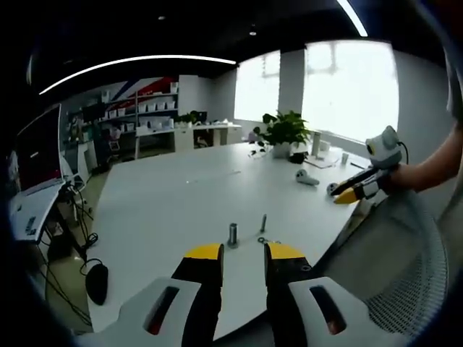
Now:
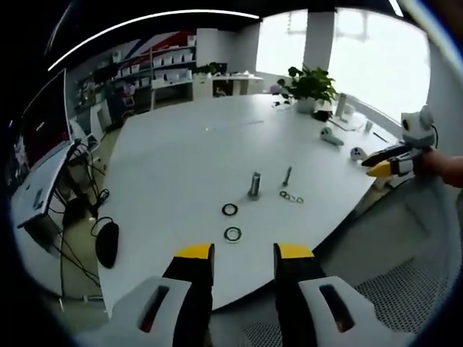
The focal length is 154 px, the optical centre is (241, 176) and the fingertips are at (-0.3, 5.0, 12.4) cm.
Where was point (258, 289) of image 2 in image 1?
[251, 321]
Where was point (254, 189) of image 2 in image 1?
[232, 238]
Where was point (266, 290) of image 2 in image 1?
[259, 321]
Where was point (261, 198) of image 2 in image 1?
[240, 245]
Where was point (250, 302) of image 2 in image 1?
[243, 336]
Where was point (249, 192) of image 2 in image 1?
[229, 241]
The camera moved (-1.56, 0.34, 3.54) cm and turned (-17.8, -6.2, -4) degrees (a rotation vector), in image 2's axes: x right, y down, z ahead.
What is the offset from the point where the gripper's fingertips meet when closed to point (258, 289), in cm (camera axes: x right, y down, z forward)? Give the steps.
Match in image 1: (251, 321)
Lens distortion: too large to triangulate
Estimated depth ≈ 21.5 cm
Right of the camera ≈ 2.9 cm
Down from the camera ≈ 19.8 cm
From the fingertips = (right, down, depth) - fingertips = (2.9, 19.8, 21.5) - (-0.3, 5.0, 12.4) = (3.2, 14.8, 9.1) cm
Between the fingers? no
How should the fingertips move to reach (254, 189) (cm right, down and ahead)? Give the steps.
Match in image 1: (232, 238)
Lens distortion: small
Corrected for the turn = (232, 238) rotated by (17.8, 6.2, 4) degrees = (246, 187)
Disparity in x = 246 - 254 = -8 px, too small to triangulate
Estimated depth ≈ 34.8 cm
Right of the camera = (x - centre x) × depth / focal length = (254 - 241) × 34.8 / 154 = 2.9 cm
Down from the camera = (y - centre y) × depth / focal length = (189 - 176) × 34.8 / 154 = 2.9 cm
From the fingertips = (right, down, depth) - fingertips = (2.9, 2.9, 34.8) - (-0.3, 5.0, 12.4) = (3.2, -2.1, 22.4) cm
Between the fingers? no
